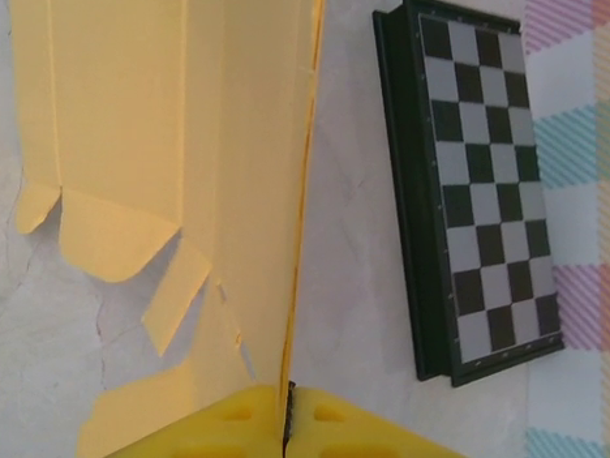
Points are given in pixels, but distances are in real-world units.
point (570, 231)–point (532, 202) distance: 6.1 cm.
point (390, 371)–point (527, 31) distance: 46.1 cm.
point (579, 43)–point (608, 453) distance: 43.3 cm.
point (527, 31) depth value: 64.8 cm.
